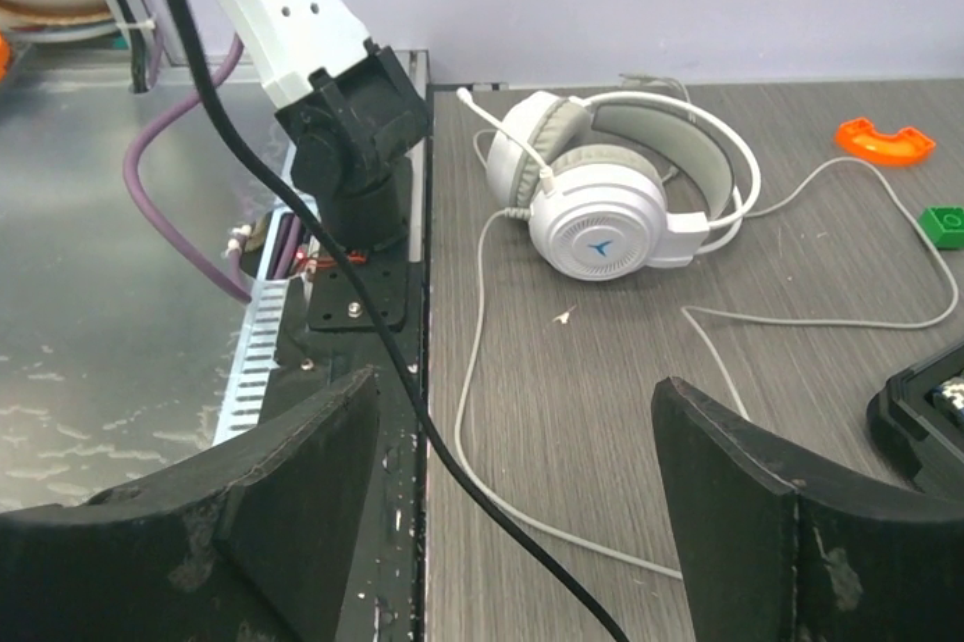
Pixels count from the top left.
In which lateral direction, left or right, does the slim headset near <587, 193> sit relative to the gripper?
right
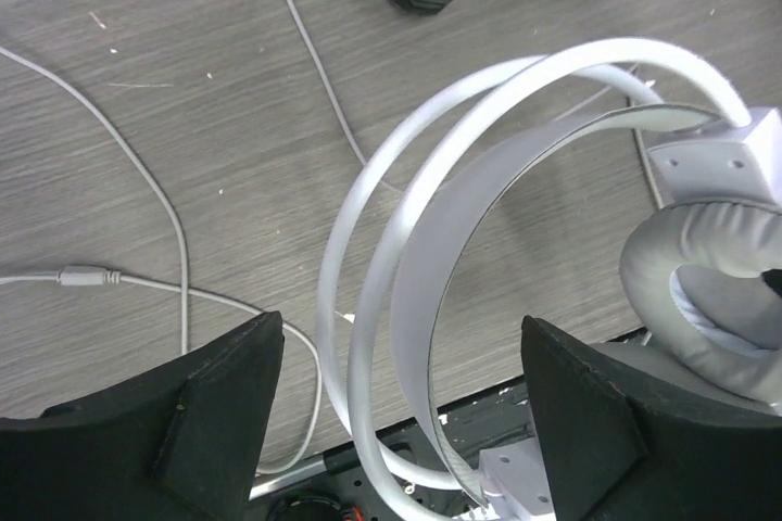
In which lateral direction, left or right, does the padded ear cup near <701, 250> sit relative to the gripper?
right
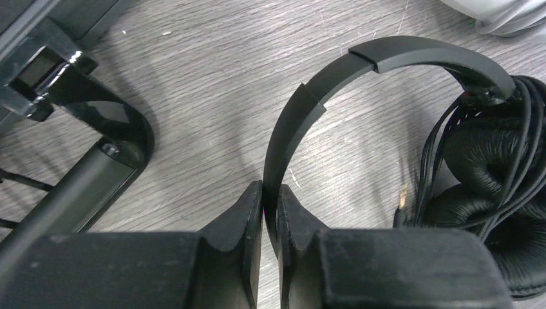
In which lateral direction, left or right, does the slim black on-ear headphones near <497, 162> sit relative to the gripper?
right
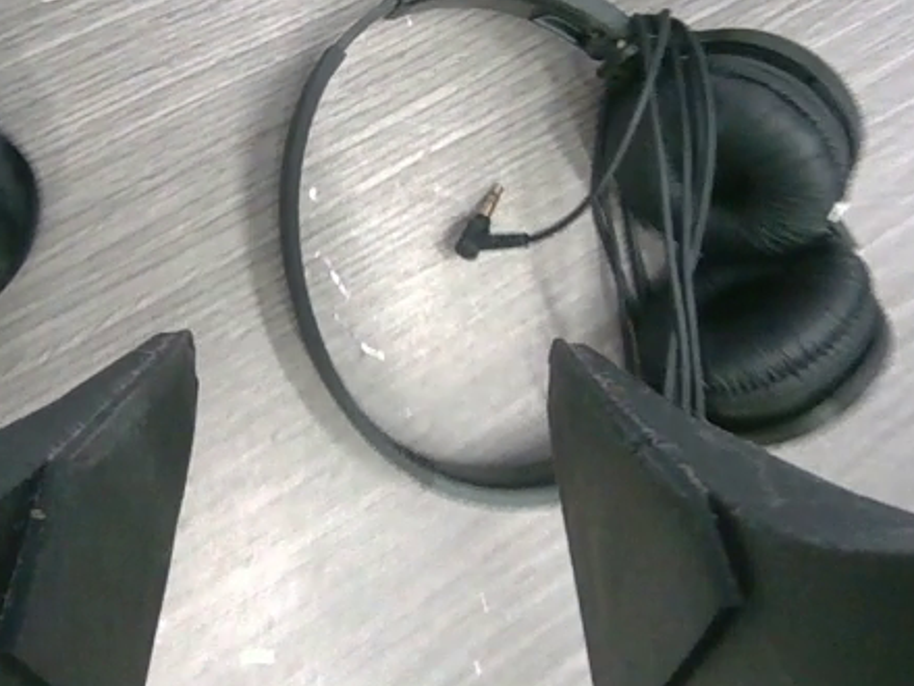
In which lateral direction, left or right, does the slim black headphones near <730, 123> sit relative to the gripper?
right
